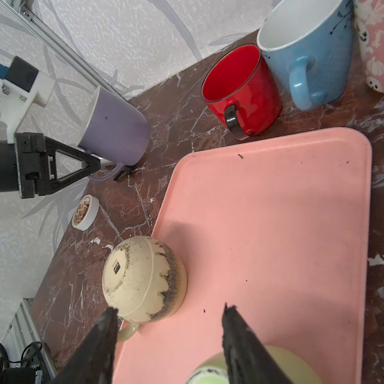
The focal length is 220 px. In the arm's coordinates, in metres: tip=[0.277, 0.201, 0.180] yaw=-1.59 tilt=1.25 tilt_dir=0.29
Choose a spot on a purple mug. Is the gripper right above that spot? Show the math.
Purple mug: at (113, 130)
Going straight down, the gripper lands at: (290, 345)
Error right in the image ≈ -0.101 m
Error up in the image ≈ 0.224 m
Image right, in the arm's axes = (cos(yaw), sin(yaw)) = (cos(-1.59), sin(-1.59)) = (-0.019, -1.000)
Image up, in the arm's axes = (-sin(yaw), cos(yaw)) = (1.000, -0.019)
Move = error right * image right + error up * image up = -0.101 * (-0.019, -1.000) + 0.224 * (1.000, -0.019) = (0.226, 0.097) m
Goal = tip + move = (0.277, 0.201) + (0.226, 0.097) = (0.503, 0.298) m
Distance to move = sqrt(0.226^2 + 0.097^2) = 0.246 m
Lined up (within 0.02 m)? 0.246 >= 0.02, so no
